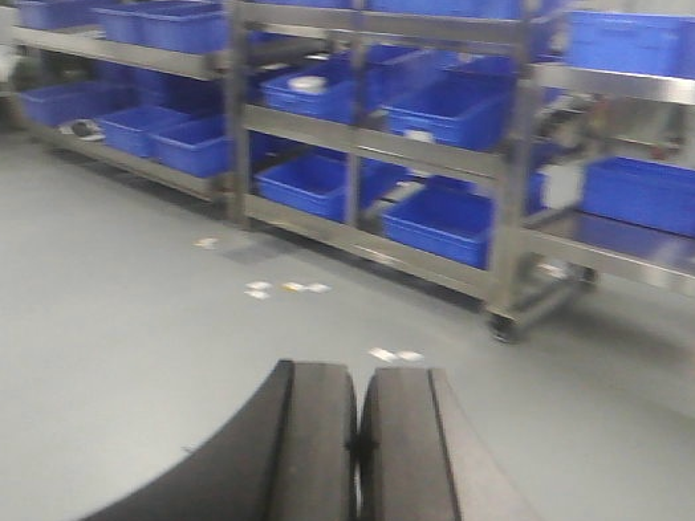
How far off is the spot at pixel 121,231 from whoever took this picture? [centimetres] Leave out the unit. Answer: 287.4
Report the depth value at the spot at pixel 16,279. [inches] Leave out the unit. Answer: 94.6
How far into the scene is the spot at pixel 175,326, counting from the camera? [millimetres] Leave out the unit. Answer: 2122
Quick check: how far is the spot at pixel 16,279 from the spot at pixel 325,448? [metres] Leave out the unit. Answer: 2.608
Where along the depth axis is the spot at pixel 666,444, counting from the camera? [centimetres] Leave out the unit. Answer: 170.5
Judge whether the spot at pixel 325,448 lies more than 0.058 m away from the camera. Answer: Yes.
